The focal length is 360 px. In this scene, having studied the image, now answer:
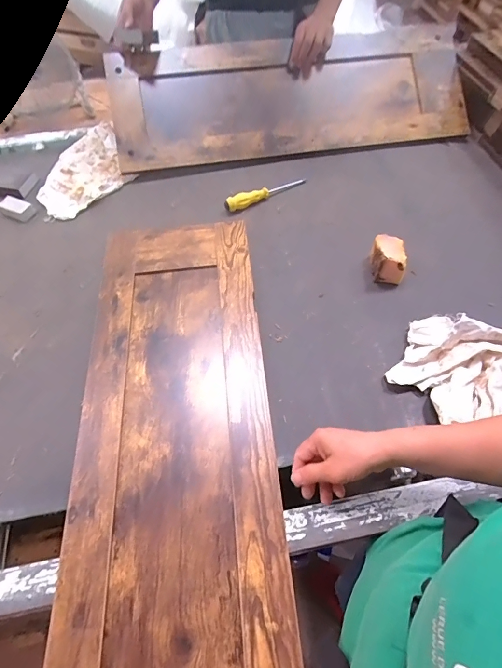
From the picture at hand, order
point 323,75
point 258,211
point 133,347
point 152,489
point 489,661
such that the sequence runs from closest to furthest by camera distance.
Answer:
point 489,661
point 152,489
point 133,347
point 258,211
point 323,75

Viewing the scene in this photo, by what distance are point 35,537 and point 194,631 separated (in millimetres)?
381

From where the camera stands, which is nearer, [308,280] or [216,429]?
[216,429]

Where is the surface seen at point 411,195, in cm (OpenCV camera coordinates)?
(34.5, -29.8, 78.3)

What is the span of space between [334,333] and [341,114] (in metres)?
0.561

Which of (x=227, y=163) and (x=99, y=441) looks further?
(x=227, y=163)

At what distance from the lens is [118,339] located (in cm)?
59.7

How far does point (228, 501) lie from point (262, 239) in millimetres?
469

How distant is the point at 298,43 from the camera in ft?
2.771

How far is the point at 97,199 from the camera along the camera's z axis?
0.794 m

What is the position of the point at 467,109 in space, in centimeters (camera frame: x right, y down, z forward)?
(50.3, -52.4, 84.9)

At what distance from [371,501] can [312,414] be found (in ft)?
0.447

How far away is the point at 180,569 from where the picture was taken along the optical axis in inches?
17.04

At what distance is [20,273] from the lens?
70.6cm

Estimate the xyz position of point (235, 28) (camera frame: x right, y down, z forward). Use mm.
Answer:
(-40, -798, 950)

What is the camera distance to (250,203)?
0.761 meters

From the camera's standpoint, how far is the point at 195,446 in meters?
0.506

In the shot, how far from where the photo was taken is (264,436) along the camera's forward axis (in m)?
0.505

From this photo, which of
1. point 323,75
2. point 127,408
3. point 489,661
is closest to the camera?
point 489,661

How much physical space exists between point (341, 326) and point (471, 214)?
41.4cm

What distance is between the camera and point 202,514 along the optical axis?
0.461m

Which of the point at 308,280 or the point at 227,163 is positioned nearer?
the point at 308,280

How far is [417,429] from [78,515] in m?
0.427
